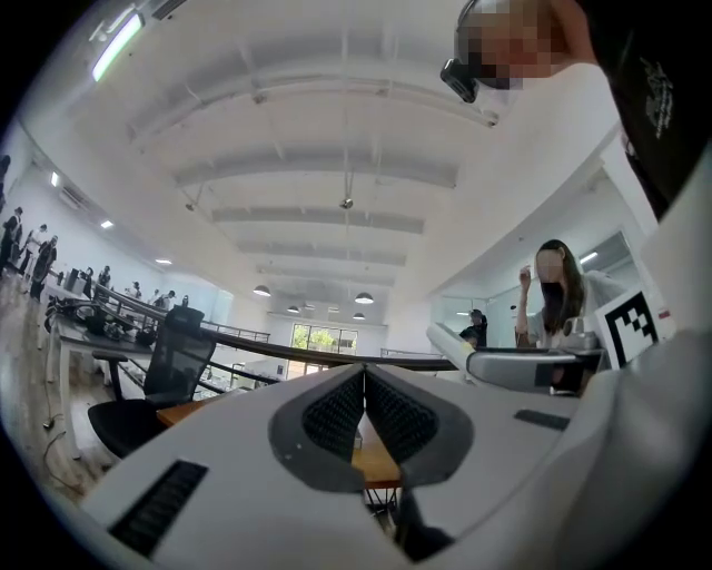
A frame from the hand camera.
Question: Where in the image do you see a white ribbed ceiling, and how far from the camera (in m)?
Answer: column 333, row 146, 2.13 m

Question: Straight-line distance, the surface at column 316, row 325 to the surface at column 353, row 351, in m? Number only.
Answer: 1.81

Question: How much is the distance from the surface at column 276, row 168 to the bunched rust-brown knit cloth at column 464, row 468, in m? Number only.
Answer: can't see any bunched rust-brown knit cloth

